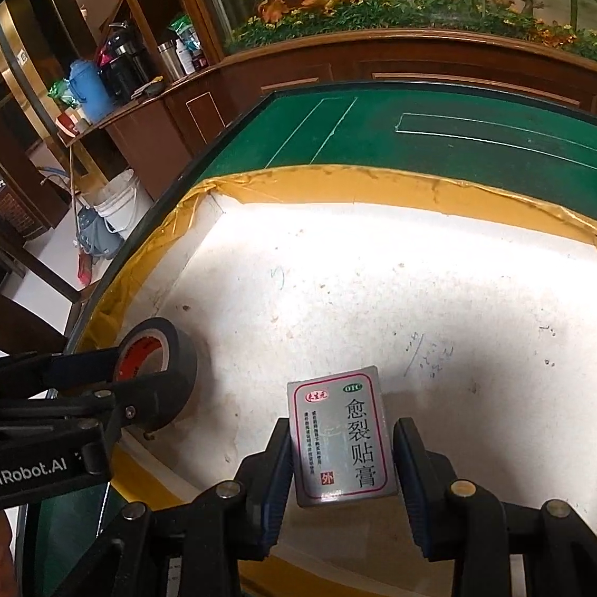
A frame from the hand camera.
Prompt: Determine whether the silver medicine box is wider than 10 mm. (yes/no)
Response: yes

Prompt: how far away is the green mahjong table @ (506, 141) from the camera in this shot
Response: 235 mm

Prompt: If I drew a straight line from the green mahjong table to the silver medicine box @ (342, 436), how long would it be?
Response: 299 mm

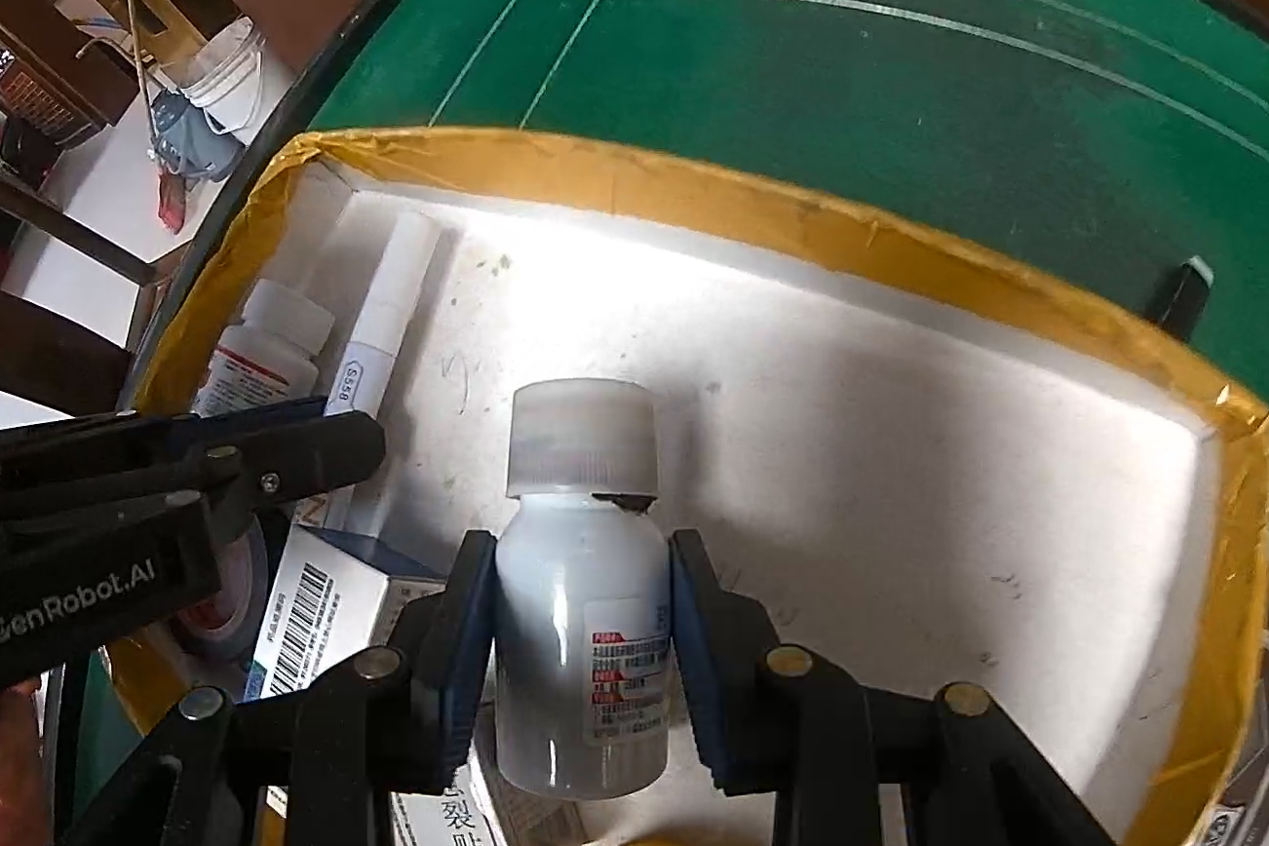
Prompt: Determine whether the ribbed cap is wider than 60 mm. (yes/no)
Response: no

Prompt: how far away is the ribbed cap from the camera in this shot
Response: 105 mm

